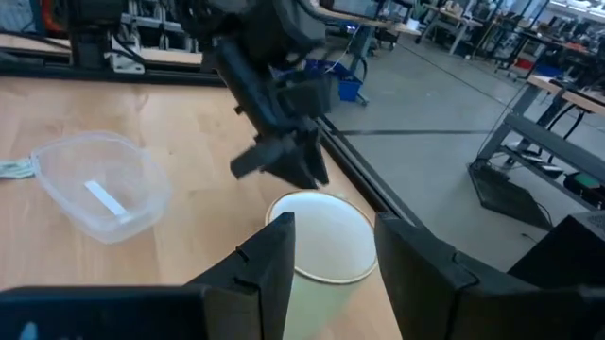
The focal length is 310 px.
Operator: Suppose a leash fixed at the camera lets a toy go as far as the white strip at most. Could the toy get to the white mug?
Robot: Yes.
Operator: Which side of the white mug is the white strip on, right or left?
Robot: Left.
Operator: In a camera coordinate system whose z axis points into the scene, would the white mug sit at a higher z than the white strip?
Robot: No.
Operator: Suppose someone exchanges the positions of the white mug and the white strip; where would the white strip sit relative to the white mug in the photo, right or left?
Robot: Right.
